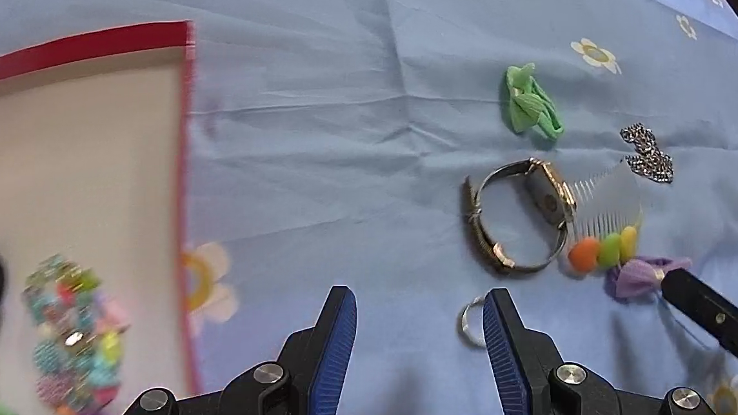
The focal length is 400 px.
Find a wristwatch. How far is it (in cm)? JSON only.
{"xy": [546, 188], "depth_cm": 20.9}
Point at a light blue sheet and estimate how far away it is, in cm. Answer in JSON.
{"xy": [364, 21], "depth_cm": 23.7}
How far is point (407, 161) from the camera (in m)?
0.203
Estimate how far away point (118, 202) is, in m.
0.144
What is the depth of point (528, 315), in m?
0.185
